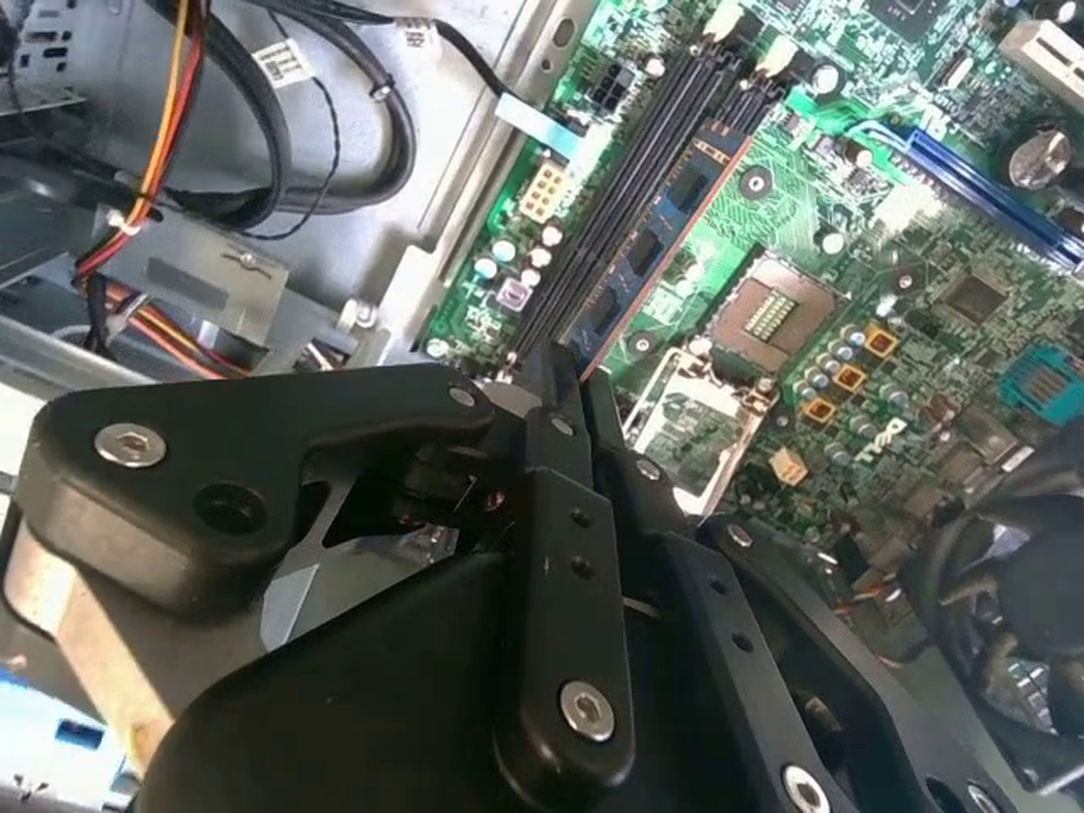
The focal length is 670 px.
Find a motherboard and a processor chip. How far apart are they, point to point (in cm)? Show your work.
Motherboard: pixel (807, 227), depth ≈ 25.2 cm
Processor chip: pixel (776, 305), depth ≈ 26.7 cm
Gap across the image ≈ 2.8 cm
Depth gap = 26.7 − 25.2 = 1.5 cm
Straight-line distance = √(gap across the image² + depth gap²) = √(2.8² + 1.5²) = 3.2 cm
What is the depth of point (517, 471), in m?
0.106
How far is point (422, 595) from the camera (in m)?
0.076
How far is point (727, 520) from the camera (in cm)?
11.9
